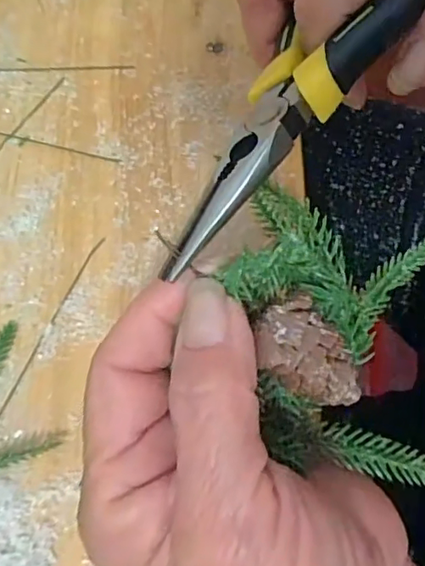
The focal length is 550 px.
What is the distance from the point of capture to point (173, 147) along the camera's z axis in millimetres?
262

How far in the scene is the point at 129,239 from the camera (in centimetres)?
25.9

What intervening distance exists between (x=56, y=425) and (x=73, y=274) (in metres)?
0.062

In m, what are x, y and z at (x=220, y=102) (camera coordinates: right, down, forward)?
(0.004, -0.090, 0.261)

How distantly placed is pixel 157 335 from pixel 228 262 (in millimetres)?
28

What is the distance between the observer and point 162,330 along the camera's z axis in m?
0.161

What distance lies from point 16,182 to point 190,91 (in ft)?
0.309

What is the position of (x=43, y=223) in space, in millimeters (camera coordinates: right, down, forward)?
(-77, -30, 265)

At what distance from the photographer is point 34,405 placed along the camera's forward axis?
25.2 centimetres

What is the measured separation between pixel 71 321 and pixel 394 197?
0.911ft

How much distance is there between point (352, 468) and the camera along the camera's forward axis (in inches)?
7.23

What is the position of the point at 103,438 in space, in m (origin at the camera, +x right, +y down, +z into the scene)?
(-0.027, 0.038, 0.160)

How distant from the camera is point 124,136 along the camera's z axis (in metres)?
0.267

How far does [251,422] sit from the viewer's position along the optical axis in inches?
5.49

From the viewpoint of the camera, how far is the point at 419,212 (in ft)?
1.353

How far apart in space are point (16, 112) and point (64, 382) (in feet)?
0.437

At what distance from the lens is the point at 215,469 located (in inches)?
5.31
